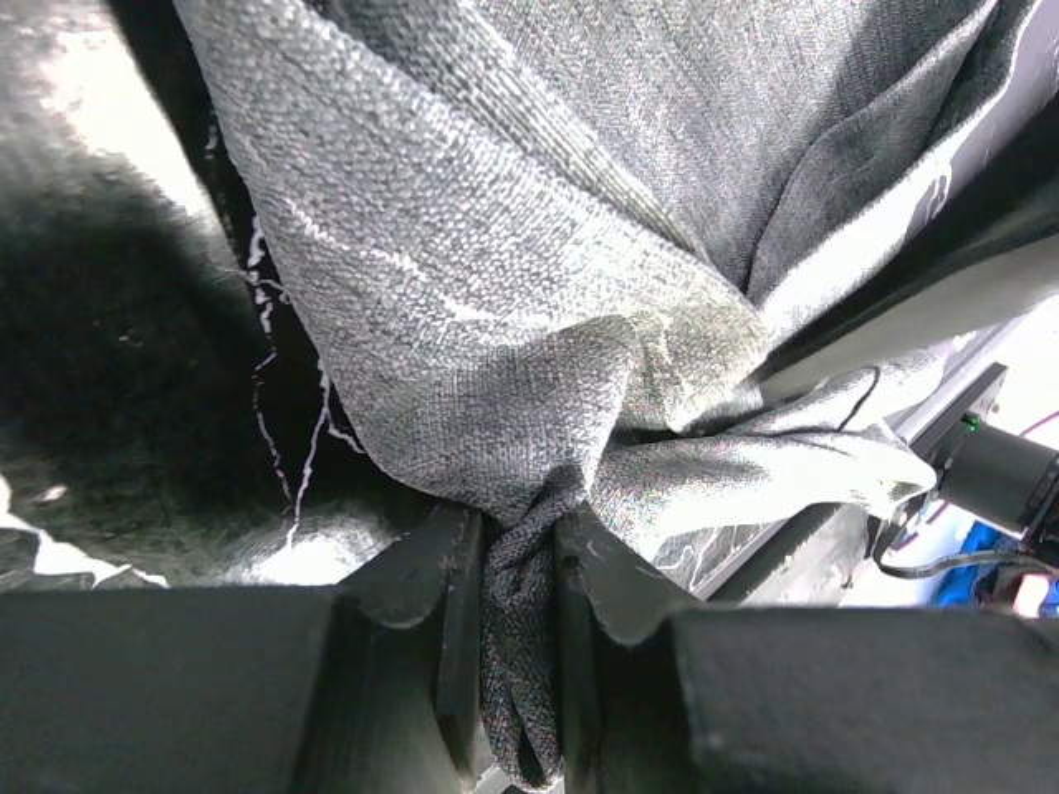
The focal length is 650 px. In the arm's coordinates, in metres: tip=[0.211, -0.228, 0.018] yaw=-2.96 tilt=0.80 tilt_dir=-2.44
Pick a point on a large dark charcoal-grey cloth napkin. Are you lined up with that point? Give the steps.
Large dark charcoal-grey cloth napkin: at (520, 239)
Going straight down, the gripper lands at: (500, 471)
Error right in the image ~ -0.012 m (measured parallel to the ground, though from here the point appears right of the landing spot)
Error up in the image ~ 0.062 m
Image right, in the arm's axes = (cos(yaw), sin(yaw)) = (cos(-2.96), sin(-2.96)) = (-0.984, -0.181)
Image up, in the arm's axes = (-sin(yaw), cos(yaw)) = (0.181, -0.984)
Move = error right * image right + error up * image up = -0.012 * (-0.984, -0.181) + 0.062 * (0.181, -0.984) = (0.023, -0.059) m
Goal = tip + move = (0.211, -0.228) + (0.023, -0.059) = (0.234, -0.287) m
Length of the move = sqrt(0.023**2 + (-0.059)**2) = 0.063 m
Lined up (within 0.02 m)? 0.063 >= 0.02, so no
